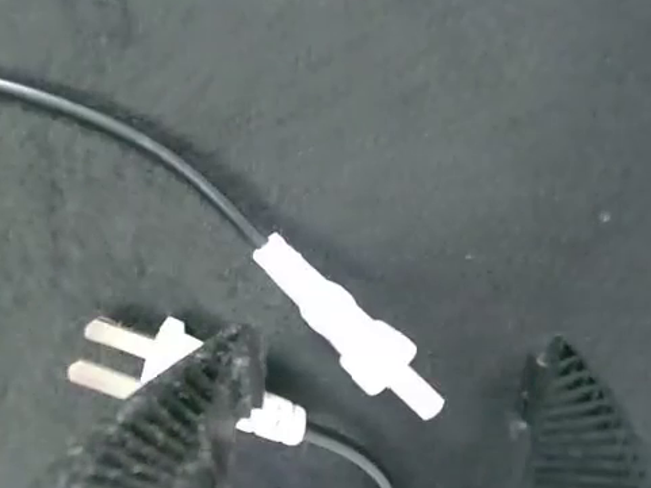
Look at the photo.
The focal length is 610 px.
Kindly provide the distance between the two-prong plug at (126,348) and point (529,265). (in inches) Format: JSON
Answer:
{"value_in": 4.0}
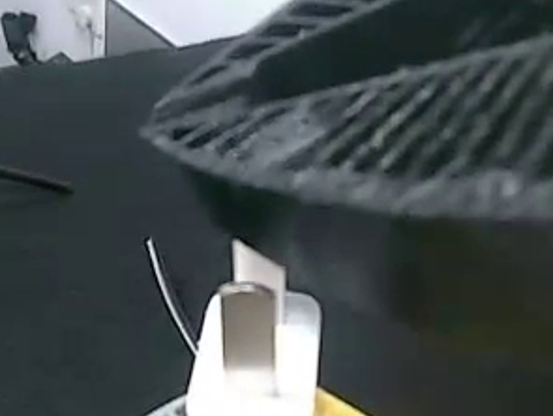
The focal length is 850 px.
Kindly provide the distance between the small white two-prong plug at (255,371) and point (81,94). (in inches) Format: JSON
Answer:
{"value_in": 15.1}
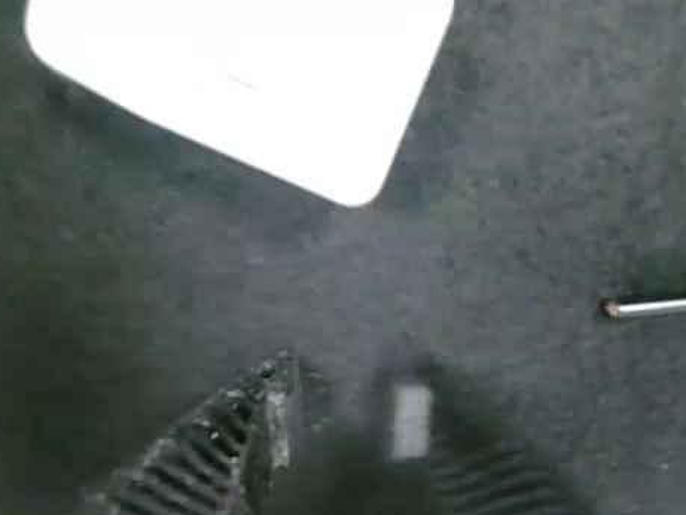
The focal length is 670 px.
Kindly provide the distance between point (659,459) and point (374,256). (in inches) Format: JSON
Answer:
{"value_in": 2.8}
